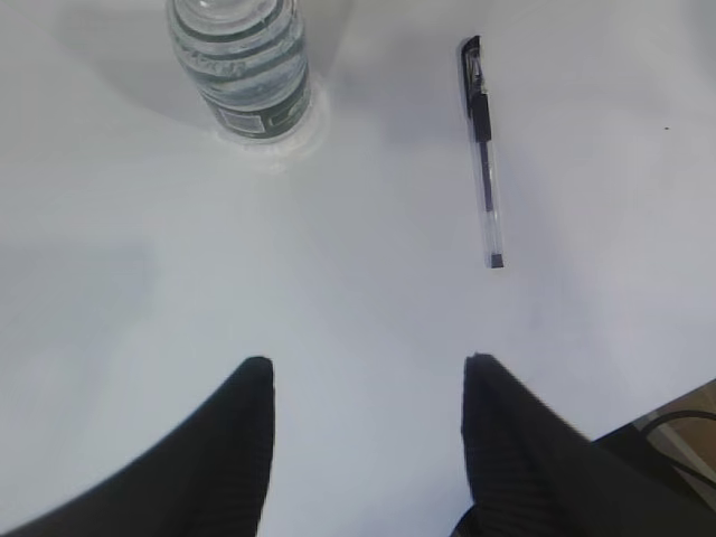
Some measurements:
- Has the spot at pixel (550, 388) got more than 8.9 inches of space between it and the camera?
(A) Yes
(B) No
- (A)
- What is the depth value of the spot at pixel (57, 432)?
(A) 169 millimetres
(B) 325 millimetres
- (B)
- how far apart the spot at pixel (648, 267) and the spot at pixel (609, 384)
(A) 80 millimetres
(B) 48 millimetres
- (A)
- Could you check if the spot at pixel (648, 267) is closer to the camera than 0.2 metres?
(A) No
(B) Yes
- (A)
